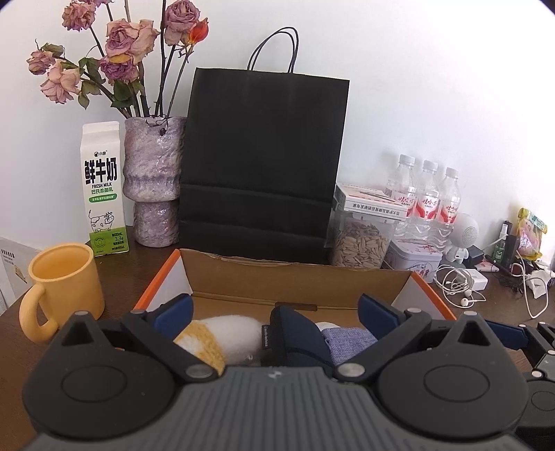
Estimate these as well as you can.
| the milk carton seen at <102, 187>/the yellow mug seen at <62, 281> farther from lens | milk carton |
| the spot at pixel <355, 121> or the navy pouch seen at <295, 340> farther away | spot at pixel <355, 121> |
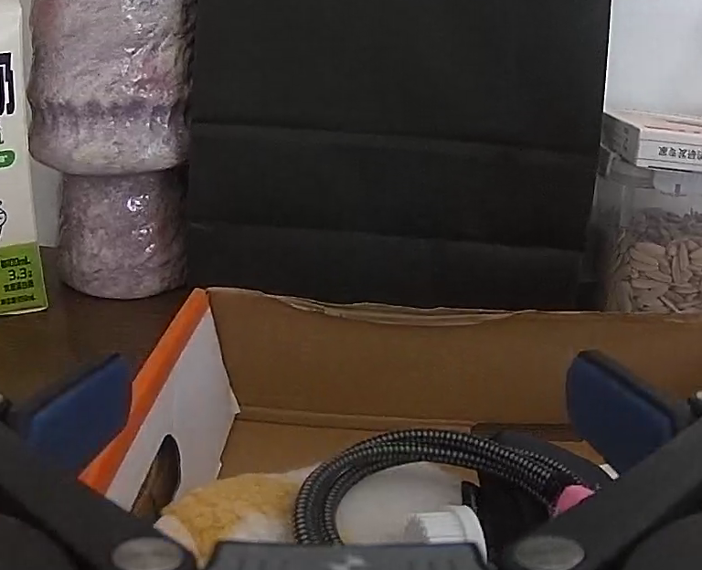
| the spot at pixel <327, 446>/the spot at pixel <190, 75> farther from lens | spot at pixel <190, 75> |
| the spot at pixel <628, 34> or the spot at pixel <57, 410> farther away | spot at pixel <628, 34> |
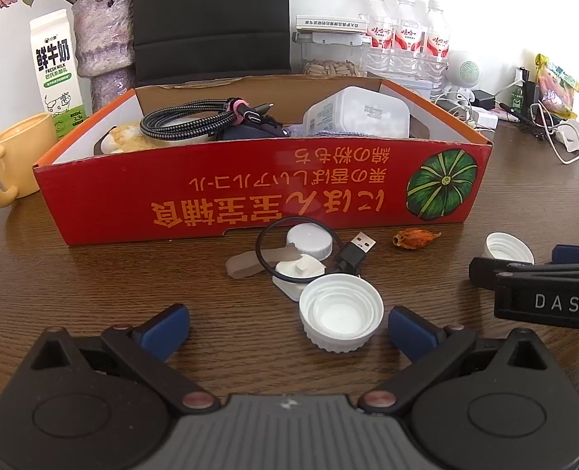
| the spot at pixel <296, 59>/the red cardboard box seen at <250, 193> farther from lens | spot at pixel <296, 59> |
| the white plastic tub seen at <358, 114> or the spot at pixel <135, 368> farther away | white plastic tub seen at <358, 114> |
